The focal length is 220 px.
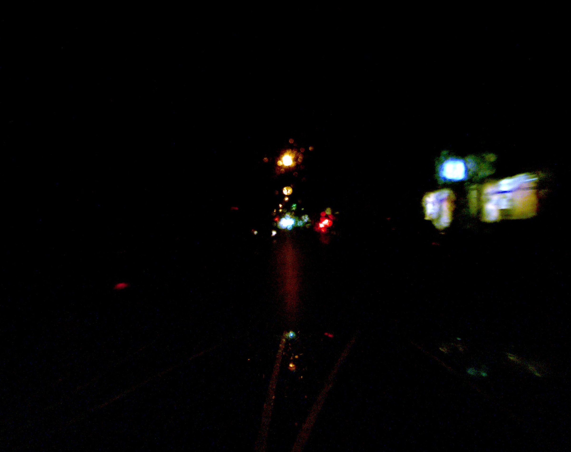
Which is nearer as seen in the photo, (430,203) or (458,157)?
(458,157)

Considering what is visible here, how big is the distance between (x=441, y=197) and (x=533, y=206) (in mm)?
4175

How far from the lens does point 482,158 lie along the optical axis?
8.75 meters

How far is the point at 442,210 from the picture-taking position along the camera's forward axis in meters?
12.4

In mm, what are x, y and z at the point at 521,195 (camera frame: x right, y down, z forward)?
(8443, -1069, 7581)

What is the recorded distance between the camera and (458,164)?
9.58 metres

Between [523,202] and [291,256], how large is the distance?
29.9 feet

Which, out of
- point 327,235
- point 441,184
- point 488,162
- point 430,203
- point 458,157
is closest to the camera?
point 488,162

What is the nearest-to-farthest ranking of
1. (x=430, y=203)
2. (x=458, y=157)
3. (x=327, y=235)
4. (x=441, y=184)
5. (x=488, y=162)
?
1. (x=488, y=162)
2. (x=458, y=157)
3. (x=441, y=184)
4. (x=430, y=203)
5. (x=327, y=235)

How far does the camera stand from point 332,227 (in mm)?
20172

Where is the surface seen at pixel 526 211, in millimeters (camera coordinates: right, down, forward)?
(8883, -535, 7811)

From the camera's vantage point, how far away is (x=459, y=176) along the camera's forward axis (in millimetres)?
9616

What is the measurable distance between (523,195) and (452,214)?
9.20 feet

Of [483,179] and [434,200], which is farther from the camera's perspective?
[434,200]

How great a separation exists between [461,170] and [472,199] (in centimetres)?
167

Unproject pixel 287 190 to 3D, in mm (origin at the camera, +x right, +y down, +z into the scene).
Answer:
(729, -8511, 51118)

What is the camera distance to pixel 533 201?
23.7 ft

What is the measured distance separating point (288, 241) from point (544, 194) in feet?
43.4

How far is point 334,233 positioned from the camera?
20.0 metres

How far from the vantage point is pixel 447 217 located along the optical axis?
11.8m

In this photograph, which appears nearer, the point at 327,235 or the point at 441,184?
the point at 441,184

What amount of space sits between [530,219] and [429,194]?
4.70m

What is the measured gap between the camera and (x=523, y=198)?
789cm
